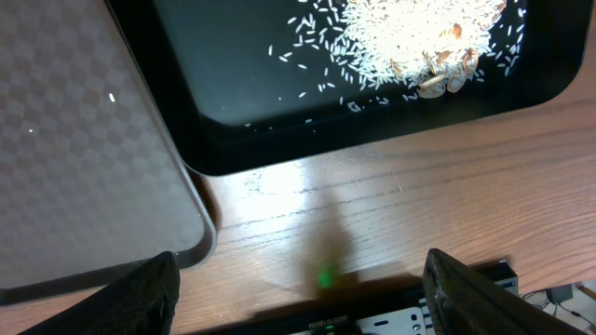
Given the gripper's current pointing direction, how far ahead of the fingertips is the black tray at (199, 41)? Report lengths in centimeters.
Around 16.3cm forward.
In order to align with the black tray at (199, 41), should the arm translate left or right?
Left, judging by the image.
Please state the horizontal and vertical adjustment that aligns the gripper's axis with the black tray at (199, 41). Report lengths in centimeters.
Go 7.0cm left and 6.3cm up.
